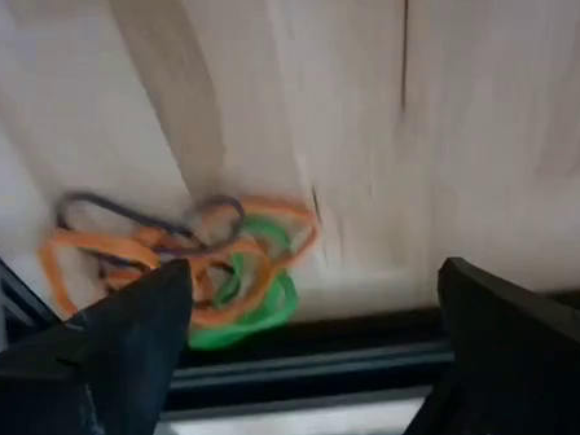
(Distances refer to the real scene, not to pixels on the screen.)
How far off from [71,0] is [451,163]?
5.54 inches

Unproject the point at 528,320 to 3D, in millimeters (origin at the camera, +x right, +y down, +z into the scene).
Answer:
(42, 18, 75)

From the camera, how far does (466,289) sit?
93 mm

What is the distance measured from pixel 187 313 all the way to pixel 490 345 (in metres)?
0.068

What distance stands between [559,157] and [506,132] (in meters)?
0.027

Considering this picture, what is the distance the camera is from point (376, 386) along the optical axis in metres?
0.253

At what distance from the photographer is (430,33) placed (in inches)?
5.07

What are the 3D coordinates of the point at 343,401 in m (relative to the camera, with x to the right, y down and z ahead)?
(0.034, 0.116, 0.267)

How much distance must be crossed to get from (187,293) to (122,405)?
36mm

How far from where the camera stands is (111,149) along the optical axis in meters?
0.157

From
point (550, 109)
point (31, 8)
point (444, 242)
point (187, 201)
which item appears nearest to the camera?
point (31, 8)

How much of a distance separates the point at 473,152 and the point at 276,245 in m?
0.088

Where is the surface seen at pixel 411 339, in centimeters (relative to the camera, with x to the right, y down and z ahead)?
(6.4, 6.5, 22.7)

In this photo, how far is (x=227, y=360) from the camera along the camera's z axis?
9.34 inches

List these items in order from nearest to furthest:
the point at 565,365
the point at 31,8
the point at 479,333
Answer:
the point at 565,365 < the point at 479,333 < the point at 31,8

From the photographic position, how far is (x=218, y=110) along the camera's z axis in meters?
0.146

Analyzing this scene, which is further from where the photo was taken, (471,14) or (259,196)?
(259,196)

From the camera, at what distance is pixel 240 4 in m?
0.122

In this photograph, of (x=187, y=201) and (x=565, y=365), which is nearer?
(x=565, y=365)

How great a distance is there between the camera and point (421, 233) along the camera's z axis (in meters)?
0.193

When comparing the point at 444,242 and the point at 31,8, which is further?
the point at 444,242

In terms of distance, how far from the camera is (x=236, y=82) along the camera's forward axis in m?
0.139

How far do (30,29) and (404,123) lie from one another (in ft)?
0.412
